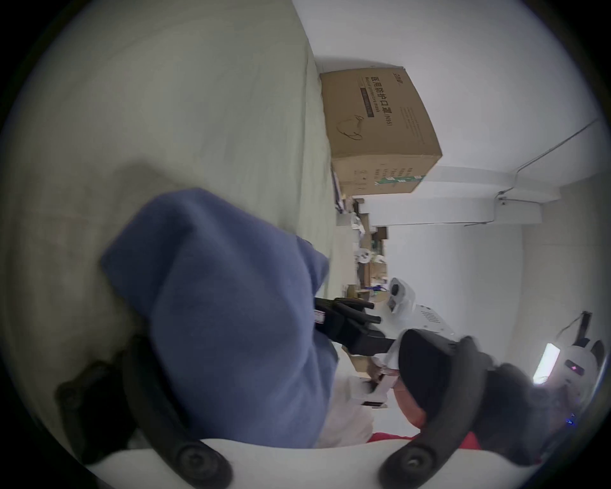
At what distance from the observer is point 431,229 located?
2.76 m

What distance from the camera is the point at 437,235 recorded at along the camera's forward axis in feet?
8.98

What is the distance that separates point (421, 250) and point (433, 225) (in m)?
0.54

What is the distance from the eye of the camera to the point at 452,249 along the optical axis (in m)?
2.65

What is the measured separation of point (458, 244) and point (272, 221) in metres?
3.81

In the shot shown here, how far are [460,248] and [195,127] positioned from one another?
393.9 centimetres

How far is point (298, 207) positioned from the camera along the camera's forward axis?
23.6 centimetres

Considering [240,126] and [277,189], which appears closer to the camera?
[240,126]

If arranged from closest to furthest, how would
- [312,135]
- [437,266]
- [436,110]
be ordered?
1. [312,135]
2. [436,110]
3. [437,266]

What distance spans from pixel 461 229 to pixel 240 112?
3935 mm

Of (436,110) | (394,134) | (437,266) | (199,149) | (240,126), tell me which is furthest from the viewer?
(437,266)

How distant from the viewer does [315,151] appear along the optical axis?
0.36m

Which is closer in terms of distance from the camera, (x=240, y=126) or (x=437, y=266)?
(x=240, y=126)

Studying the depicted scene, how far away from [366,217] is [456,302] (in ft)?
8.95

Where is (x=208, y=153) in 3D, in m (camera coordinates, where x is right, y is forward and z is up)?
(-0.052, 0.079, 0.049)

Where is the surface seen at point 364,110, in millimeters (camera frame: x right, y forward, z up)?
(264, 641, 608)

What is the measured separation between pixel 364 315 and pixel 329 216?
35.1cm

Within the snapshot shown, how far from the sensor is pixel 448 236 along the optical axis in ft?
8.78

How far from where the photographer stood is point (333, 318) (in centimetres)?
19.9

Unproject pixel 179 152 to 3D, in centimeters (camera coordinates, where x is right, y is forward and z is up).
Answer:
(-5.6, 6.0, 4.1)

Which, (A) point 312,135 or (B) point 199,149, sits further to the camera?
(A) point 312,135

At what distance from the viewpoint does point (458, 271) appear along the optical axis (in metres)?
2.60

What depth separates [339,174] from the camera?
0.83m
